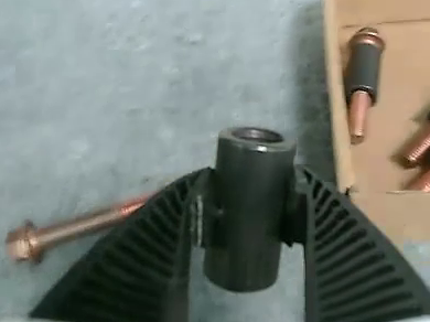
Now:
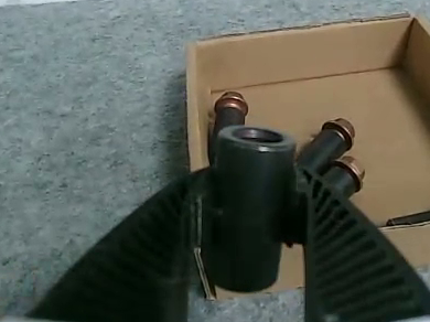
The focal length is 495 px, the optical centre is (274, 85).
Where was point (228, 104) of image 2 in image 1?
[364, 40]
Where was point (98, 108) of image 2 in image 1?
[229, 37]
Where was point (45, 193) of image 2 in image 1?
[178, 118]
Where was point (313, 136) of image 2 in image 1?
out of view
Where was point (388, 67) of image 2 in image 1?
out of view
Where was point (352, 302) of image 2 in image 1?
on the gripper
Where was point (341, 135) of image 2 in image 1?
out of view
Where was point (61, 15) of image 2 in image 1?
out of view
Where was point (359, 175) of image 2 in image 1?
out of view
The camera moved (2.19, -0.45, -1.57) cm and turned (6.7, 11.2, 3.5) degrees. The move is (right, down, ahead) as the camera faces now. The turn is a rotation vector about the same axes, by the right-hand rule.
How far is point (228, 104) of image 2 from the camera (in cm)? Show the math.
In image 1: (364, 40)
Lens distortion: small
Without the rotation = (364, 40) rotated by (-6.7, -11.2, -3.5) degrees = (265, 96)
Parallax in x = 265 - 228 = 37 px
Pixels from centre = 265 - 274 = -9 px
Depth = (focal length × move right - pixels from centre × move ahead) / parallax = (495 × 2.19 - (-9) × (-1.57)) / 37 = (1084.05 - 14.13) / 37 = 1069.92 / 37 = 28.9 cm
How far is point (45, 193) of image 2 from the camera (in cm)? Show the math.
In image 1: (178, 118)
Lens distortion: small
Without the rotation = (178, 118) rotated by (-6.7, -11.2, -3.5) degrees = (74, 190)
Parallax in x = 74 - 45 = 29 px
Pixels from centre = 74 - 274 = -200 px
Depth = (focal length × move right - pixels from centre × move ahead) / parallax = (495 × 2.19 - (-200) × (-1.57)) / 29 = (1084.05 - 314) / 29 = 770.05 / 29 = 26.6 cm
